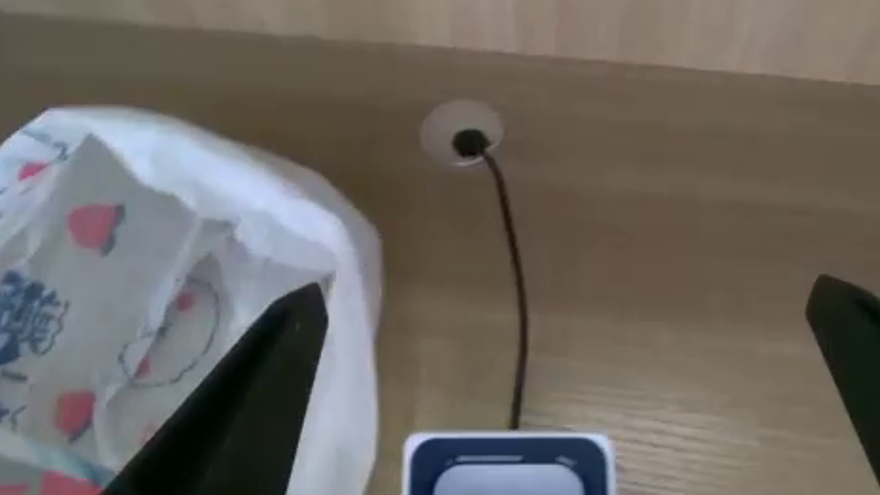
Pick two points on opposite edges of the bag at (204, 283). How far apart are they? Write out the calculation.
True size ~ 19.5 cm
Endpoints: (92, 464), (281, 161)
Apparent size = sqrt((281 - 92)**2 + (464 - 161)**2) = 357 px
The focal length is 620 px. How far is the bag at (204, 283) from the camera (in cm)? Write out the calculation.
Distance from the camera = focal length * true size / apparent size = 620 * 19.5 / 357 = 33.9 cm
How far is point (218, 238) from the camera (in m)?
0.374
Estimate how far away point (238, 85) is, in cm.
45.2
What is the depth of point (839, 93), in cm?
43.6
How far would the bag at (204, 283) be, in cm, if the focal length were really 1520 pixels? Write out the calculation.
Distance from the camera = focal length * true size / apparent size = 1520 * 19.5 / 357 = 83.0 cm
